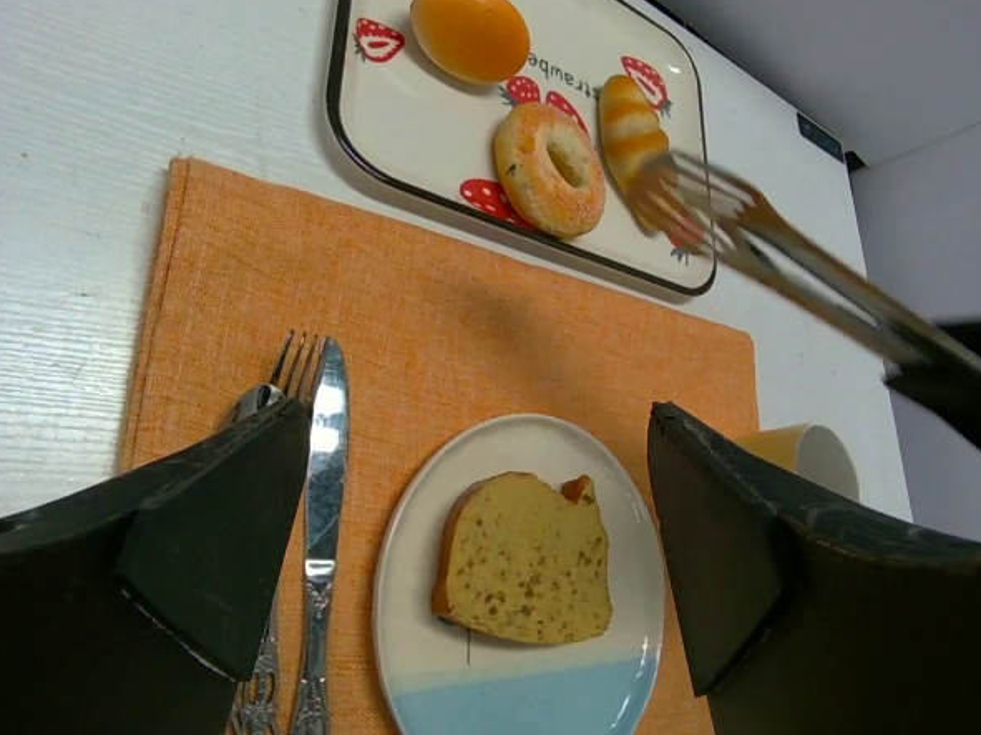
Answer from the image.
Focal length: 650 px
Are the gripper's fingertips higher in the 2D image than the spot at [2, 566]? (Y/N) Y
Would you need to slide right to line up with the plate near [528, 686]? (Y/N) Y
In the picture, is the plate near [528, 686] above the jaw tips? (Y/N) N
